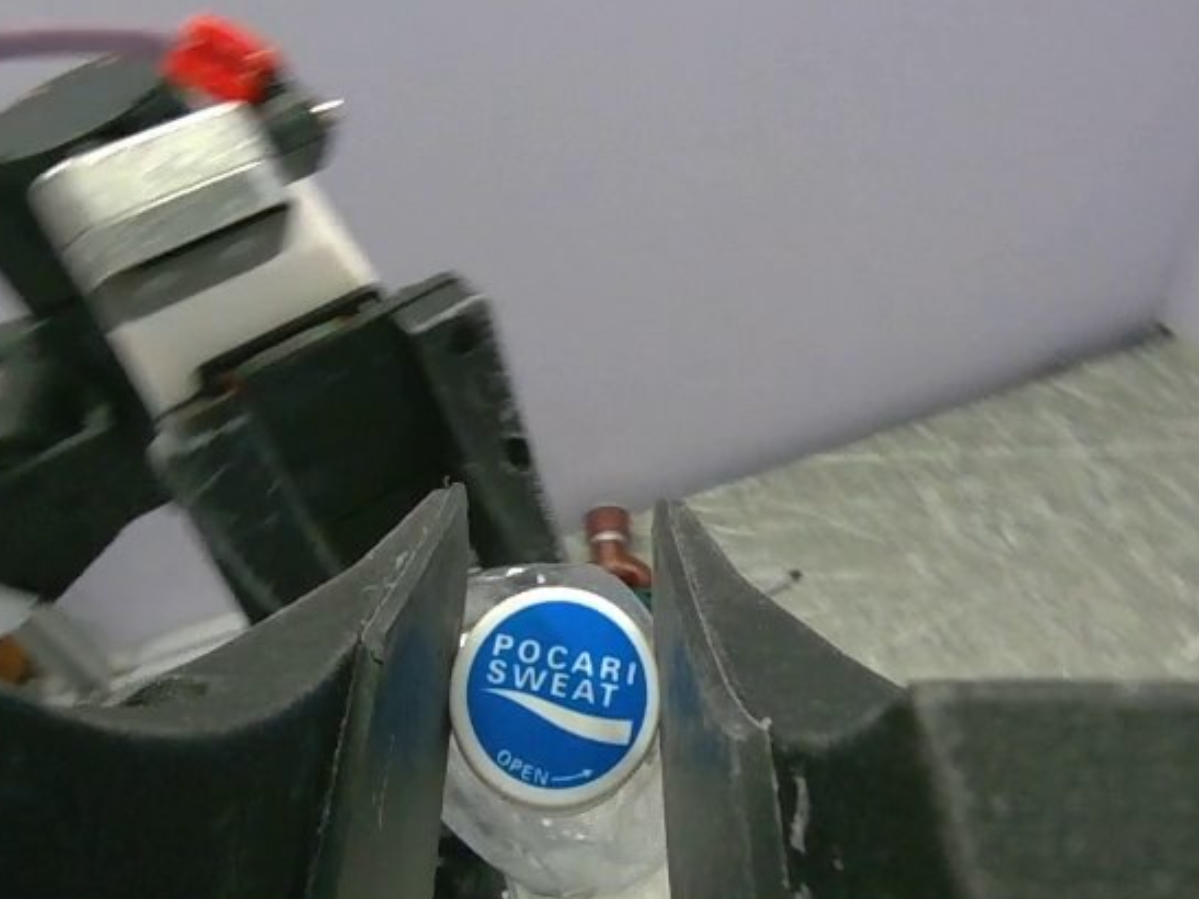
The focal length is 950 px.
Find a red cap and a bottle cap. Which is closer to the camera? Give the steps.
Red cap: pixel (222, 62), depth: about 19.6 cm
Bottle cap: pixel (551, 669), depth: about 12.8 cm
Compare the depths: 12.8 < 19.6
Closer to the camera: bottle cap
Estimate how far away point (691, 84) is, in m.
0.629
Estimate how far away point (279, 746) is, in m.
0.063
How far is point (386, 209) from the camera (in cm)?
62.3
